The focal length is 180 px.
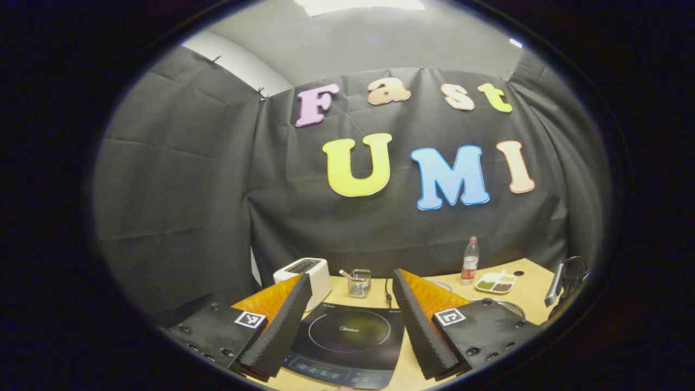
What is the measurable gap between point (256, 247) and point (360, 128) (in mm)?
1016

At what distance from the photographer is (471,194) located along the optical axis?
0.665 metres

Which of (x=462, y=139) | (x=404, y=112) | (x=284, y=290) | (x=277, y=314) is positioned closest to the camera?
(x=277, y=314)

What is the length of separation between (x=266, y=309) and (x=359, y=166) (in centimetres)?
80.1

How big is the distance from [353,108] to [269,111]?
70.6cm

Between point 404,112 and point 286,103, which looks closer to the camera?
point 404,112

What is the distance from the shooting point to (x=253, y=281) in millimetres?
865

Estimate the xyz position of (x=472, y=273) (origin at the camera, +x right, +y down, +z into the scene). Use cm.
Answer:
(49.6, 34.0, 49.7)

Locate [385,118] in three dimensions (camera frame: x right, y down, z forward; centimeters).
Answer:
(20.1, -49.1, 82.2)

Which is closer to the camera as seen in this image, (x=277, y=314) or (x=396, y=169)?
(x=277, y=314)

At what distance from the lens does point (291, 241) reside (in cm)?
90.8

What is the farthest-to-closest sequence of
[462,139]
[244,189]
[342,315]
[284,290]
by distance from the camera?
[244,189]
[462,139]
[342,315]
[284,290]

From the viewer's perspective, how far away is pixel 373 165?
0.800 meters

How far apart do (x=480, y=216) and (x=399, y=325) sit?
0.647 meters

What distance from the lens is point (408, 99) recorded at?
798mm

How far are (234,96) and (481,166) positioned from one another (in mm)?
1674

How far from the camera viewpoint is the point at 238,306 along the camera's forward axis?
0.247ft

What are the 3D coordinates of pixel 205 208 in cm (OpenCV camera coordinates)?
(-74.8, 5.9, 68.5)

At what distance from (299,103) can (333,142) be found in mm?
505

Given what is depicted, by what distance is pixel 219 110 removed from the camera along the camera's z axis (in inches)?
30.32

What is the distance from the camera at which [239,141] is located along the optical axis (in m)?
0.943

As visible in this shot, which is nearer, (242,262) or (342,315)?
(342,315)

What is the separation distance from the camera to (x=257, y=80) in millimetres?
1502
